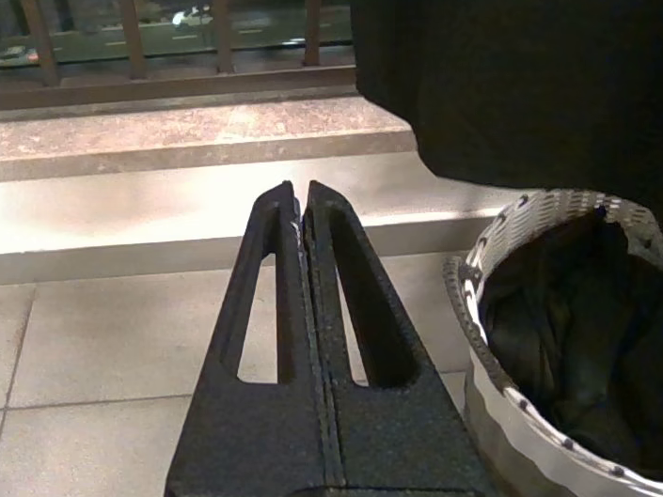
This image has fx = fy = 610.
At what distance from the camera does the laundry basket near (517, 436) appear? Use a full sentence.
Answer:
Measured from the camera, the laundry basket near (517, 436) is 57.6 centimeters away.
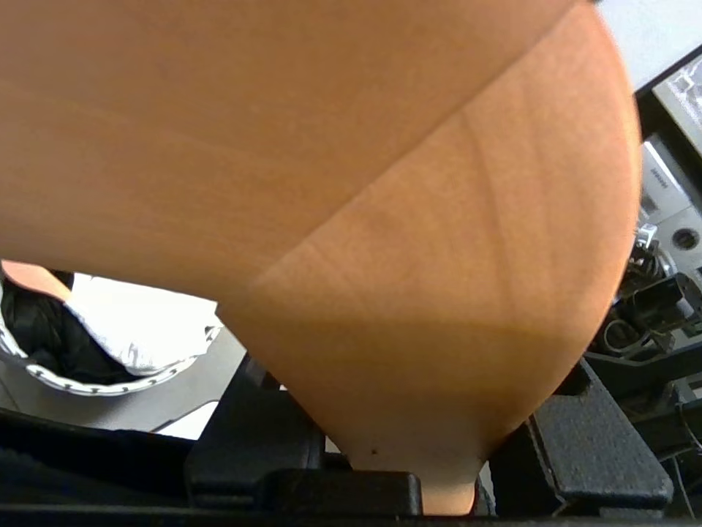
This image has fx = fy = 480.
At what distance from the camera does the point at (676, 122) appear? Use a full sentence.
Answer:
Measured from the camera, the point at (676, 122) is 132.8 centimeters away.
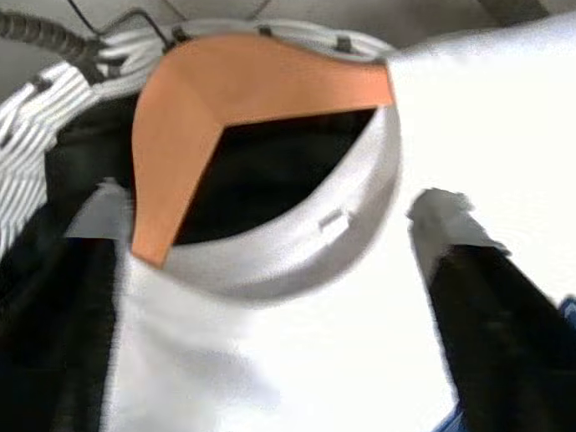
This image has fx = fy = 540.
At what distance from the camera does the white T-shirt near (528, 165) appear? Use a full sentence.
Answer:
Measured from the camera, the white T-shirt near (528, 165) is 26.3 centimeters away.
